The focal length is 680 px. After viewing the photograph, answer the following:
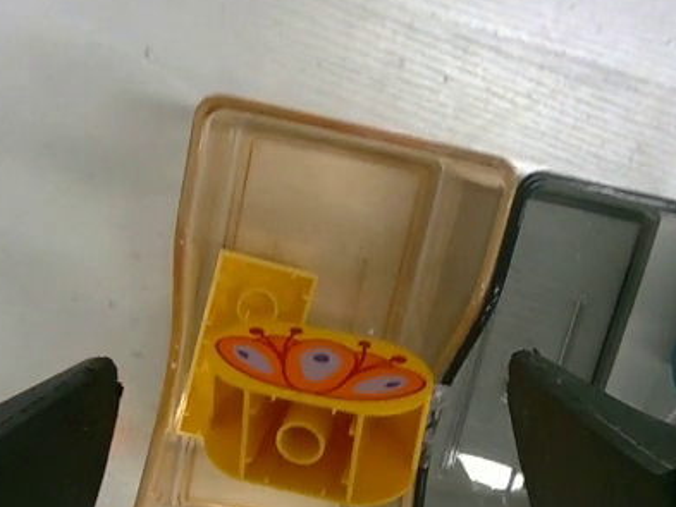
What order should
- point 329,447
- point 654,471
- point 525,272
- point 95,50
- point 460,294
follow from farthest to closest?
1. point 525,272
2. point 95,50
3. point 460,294
4. point 329,447
5. point 654,471

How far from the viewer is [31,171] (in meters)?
0.22

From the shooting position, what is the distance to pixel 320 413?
159 mm

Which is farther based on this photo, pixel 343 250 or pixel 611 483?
pixel 343 250

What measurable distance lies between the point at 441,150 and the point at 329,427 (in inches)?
4.28

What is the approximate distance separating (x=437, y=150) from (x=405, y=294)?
5.1 centimetres

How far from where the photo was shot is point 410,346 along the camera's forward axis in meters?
0.24

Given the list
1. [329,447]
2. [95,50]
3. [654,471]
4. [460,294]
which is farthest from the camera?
[95,50]

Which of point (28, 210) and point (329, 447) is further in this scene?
point (28, 210)

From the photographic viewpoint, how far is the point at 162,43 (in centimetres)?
21.8

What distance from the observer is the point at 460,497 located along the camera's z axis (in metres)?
0.26

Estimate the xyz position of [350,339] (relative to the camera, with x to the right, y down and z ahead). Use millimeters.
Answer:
(3, 23, 178)

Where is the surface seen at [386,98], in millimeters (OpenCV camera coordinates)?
(16, -51, 225)

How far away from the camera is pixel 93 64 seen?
21.8 centimetres

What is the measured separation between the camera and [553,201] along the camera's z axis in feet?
0.77

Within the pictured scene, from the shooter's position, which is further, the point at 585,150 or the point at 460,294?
the point at 585,150

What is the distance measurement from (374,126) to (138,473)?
0.15m

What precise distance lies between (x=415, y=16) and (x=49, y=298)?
0.15 metres

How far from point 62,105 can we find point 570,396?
18.1cm

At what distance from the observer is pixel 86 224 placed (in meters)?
0.23

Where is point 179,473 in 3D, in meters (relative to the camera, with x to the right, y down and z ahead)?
(-0.059, 0.082, 0.250)

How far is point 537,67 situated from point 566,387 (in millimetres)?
140

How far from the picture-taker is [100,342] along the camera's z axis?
0.779 ft
